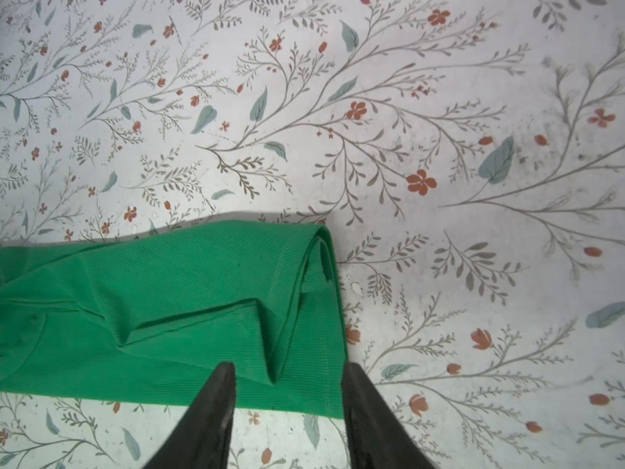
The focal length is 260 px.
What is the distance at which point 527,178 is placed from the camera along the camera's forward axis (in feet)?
0.61

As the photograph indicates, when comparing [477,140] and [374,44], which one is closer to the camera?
[477,140]

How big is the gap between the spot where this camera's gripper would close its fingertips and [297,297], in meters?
0.09

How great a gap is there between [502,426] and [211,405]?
0.19 m

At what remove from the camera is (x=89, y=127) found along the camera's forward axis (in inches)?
11.46

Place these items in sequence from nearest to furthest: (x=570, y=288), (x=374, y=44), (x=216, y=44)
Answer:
(x=570, y=288), (x=374, y=44), (x=216, y=44)

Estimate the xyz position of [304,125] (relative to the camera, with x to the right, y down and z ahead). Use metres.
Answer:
(-0.008, -0.089, 0.227)

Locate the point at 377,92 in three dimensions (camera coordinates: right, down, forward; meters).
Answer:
(0.052, -0.108, 0.216)

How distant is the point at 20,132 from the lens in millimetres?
324

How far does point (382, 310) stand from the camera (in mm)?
194

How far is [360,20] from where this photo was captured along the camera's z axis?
0.746 ft

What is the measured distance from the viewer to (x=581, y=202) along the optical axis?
0.18 meters

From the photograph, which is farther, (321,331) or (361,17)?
(361,17)

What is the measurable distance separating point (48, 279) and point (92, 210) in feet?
0.26

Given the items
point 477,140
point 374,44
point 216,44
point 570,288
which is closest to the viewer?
point 570,288

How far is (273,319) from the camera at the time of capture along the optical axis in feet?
0.63

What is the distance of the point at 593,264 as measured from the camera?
0.566 ft

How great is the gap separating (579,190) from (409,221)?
0.327 feet

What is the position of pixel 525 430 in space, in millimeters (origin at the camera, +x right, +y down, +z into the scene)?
(125, 108, 169)

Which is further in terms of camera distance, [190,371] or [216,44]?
[216,44]

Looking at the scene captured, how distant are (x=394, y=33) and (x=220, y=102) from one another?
16.5cm

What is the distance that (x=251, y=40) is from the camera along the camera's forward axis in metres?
0.25

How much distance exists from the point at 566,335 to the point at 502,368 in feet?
0.13

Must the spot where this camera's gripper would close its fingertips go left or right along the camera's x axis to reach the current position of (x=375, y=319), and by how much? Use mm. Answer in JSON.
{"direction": "right", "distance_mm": 54}

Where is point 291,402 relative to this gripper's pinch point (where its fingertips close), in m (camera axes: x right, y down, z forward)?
(-0.006, 0.066, 0.097)

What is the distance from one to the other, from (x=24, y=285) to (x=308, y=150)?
0.998 ft

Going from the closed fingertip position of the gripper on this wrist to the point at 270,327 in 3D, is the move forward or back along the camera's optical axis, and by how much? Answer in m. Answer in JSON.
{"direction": "forward", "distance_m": 0.097}
